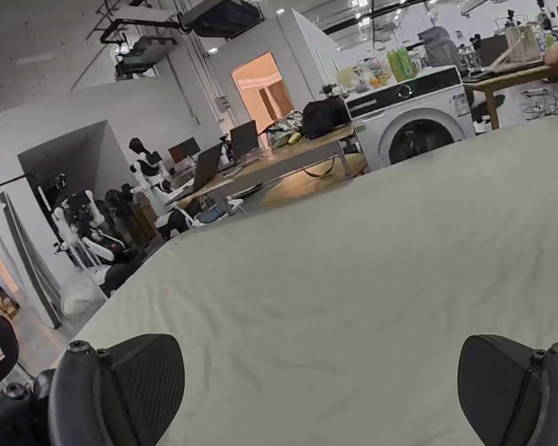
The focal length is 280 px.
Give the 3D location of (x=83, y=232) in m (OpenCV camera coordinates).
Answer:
(-2.282, 0.138, 2.749)

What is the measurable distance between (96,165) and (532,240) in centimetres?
615.2

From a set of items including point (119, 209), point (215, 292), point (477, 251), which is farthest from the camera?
point (119, 209)

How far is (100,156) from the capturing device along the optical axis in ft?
15.32

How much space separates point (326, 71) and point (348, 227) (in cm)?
643.5

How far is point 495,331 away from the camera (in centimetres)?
26.6

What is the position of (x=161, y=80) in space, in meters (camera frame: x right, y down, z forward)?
(-2.787, -3.163, 5.492)

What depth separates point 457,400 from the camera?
227mm

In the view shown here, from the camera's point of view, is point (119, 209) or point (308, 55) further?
point (308, 55)

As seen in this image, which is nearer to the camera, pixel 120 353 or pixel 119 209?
pixel 120 353

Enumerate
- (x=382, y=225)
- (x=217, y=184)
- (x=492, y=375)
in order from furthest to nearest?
(x=217, y=184) → (x=382, y=225) → (x=492, y=375)

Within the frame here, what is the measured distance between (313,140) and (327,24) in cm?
752.0

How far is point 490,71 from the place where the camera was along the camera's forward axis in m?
0.91

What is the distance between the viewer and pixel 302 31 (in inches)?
202.59

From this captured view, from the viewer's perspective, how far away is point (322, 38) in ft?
21.18

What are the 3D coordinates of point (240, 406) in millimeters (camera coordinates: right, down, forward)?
(-68, 281, 368)

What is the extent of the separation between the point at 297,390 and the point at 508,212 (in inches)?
20.15

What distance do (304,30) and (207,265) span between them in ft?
20.76

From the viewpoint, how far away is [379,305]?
0.43 meters

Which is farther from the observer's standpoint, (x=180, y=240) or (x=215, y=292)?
(x=180, y=240)

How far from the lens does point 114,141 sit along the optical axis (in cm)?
447.2

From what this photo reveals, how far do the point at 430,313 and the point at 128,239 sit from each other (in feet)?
17.33

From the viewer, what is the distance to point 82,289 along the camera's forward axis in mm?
2985
